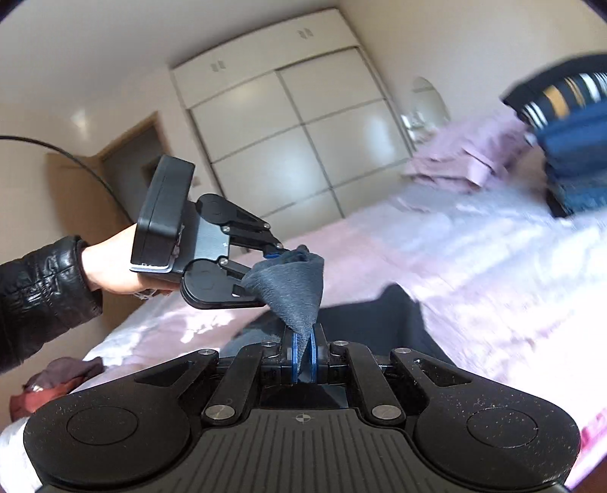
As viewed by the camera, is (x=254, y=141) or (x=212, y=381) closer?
(x=212, y=381)

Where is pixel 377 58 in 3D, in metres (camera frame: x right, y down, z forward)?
(0.684, -1.851, 1.978)

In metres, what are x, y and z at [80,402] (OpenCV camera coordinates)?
(-0.056, 0.035, 0.048)

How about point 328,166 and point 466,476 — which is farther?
point 328,166

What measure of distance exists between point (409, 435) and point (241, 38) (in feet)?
9.898

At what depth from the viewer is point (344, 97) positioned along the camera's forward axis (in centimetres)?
215.1

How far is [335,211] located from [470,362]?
229.9cm

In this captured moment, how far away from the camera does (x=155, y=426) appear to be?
49 mm

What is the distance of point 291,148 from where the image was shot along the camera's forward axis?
2.319m

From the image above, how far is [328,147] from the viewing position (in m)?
2.301

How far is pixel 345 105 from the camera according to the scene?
2.173m

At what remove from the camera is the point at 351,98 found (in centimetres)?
214.7

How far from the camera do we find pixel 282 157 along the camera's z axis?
2342mm

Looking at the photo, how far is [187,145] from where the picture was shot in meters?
2.267

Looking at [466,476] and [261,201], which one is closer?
[466,476]

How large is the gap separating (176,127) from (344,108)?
154.8 centimetres

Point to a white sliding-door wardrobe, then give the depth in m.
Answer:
(288, 140), 2.302 m

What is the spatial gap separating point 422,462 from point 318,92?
8.624 feet
